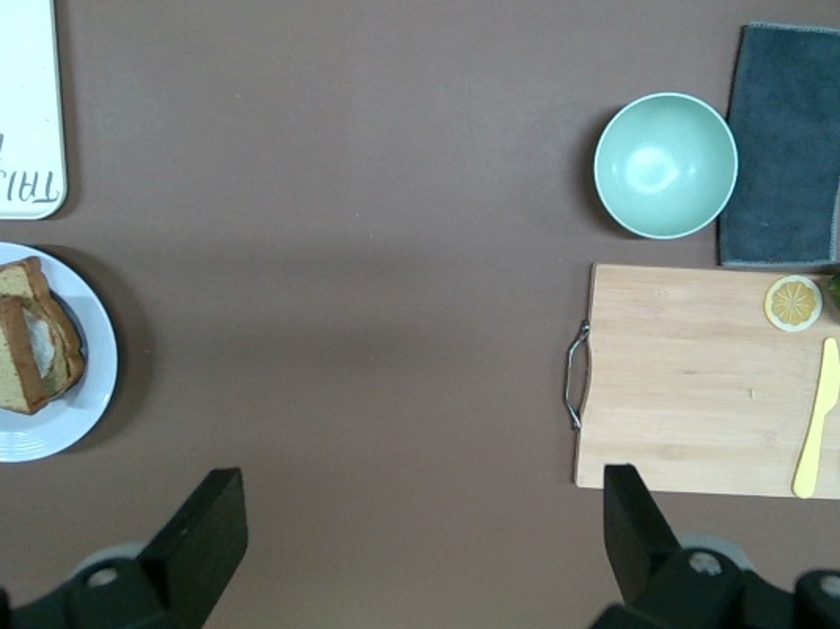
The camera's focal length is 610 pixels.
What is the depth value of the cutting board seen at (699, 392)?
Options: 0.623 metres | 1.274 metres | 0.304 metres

0.623 metres

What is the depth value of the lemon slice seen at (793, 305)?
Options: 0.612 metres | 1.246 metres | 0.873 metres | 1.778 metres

0.612 metres

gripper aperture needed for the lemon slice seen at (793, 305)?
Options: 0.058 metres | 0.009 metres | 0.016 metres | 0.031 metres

0.058 metres

